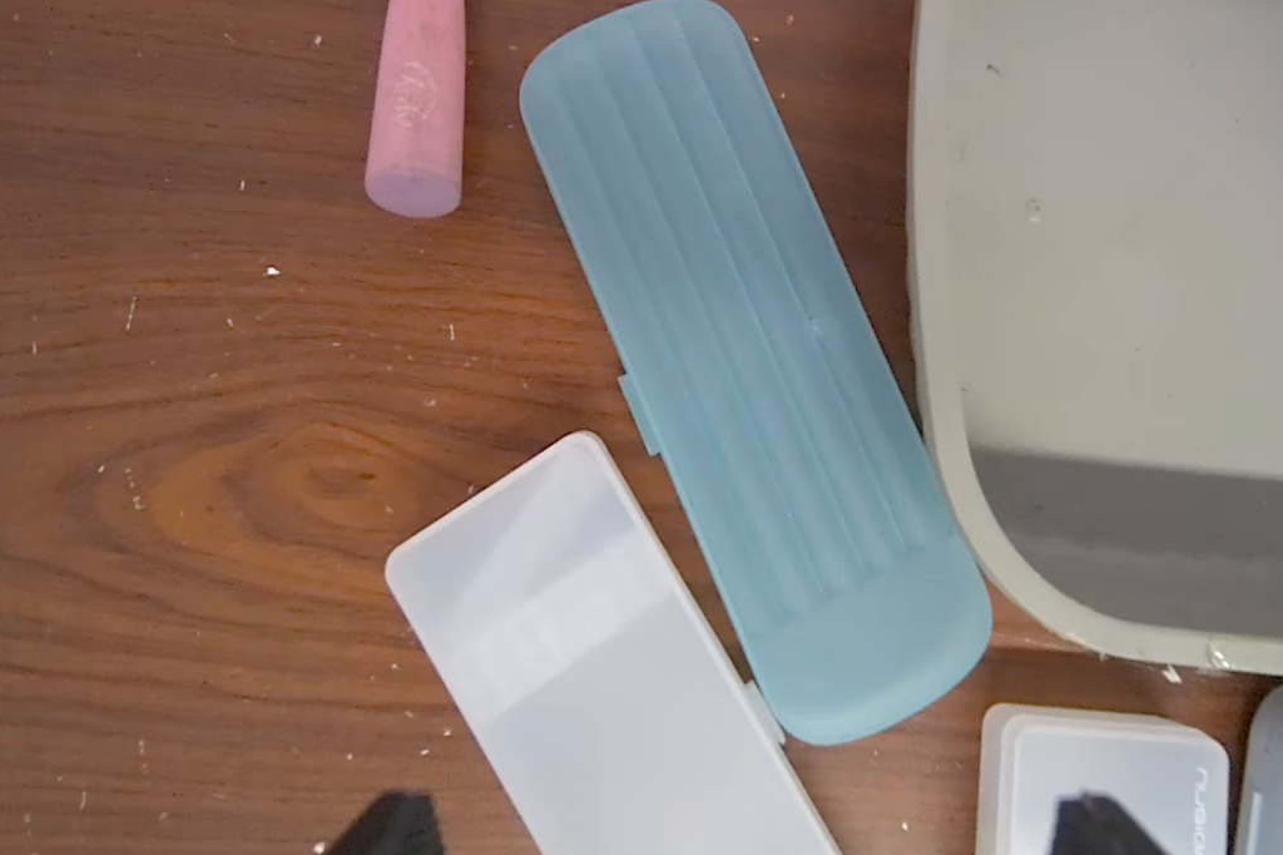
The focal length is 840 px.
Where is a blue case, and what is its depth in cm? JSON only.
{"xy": [757, 382], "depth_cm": 26.6}
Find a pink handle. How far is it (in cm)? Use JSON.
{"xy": [422, 64], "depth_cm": 24.9}
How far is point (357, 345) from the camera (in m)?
0.268
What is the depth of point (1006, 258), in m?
0.289
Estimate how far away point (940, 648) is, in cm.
25.8
